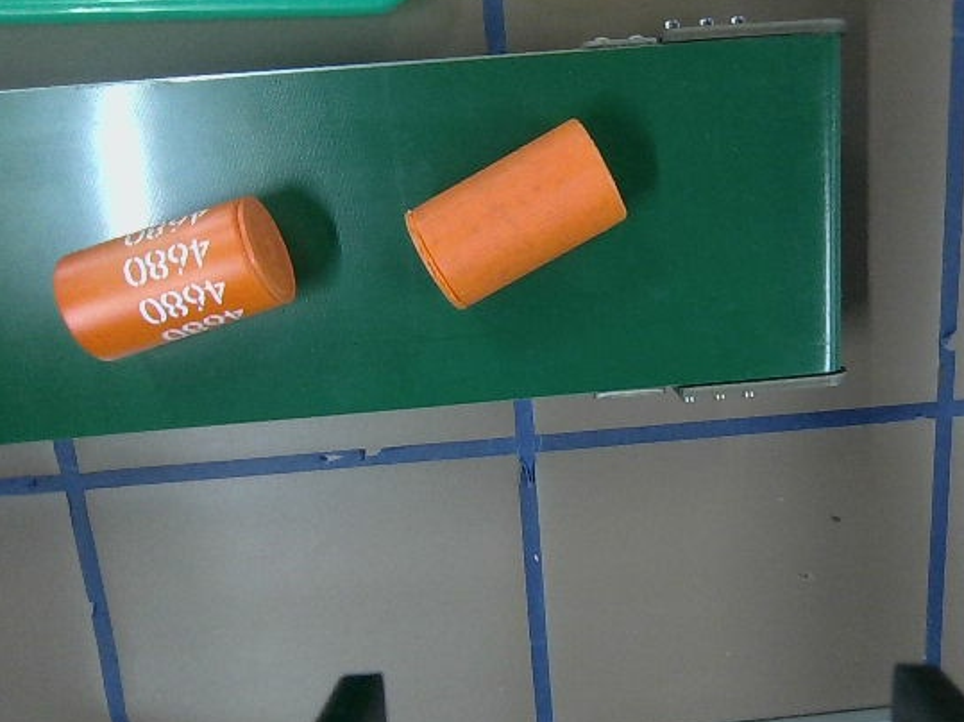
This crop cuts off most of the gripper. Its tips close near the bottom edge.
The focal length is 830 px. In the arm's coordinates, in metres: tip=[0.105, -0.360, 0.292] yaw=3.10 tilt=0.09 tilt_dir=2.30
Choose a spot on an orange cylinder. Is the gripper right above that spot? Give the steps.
Orange cylinder: at (546, 199)
Spot straight below the gripper: (561, 400)
Gap right in the image ≈ -0.008 m
Gap up in the image ≈ 0.102 m
Image right, in the arm's axes = (cos(yaw), sin(yaw)) = (cos(3.10), sin(3.10)) = (-0.999, 0.042)
Image up, in the arm's axes = (-sin(yaw), cos(yaw)) = (-0.042, -0.999)
Move = gap right * image right + gap up * image up = -0.008 * (-0.999, 0.042) + 0.102 * (-0.042, -0.999) = (0.004, -0.102) m
Target = tip + move = (0.105, -0.360) + (0.004, -0.102) = (0.109, -0.462) m
Distance to move = sqrt(0.004^2 + (-0.102)^2) = 0.102 m
Lined up (within 0.02 m)? 0.102 >= 0.02, so no
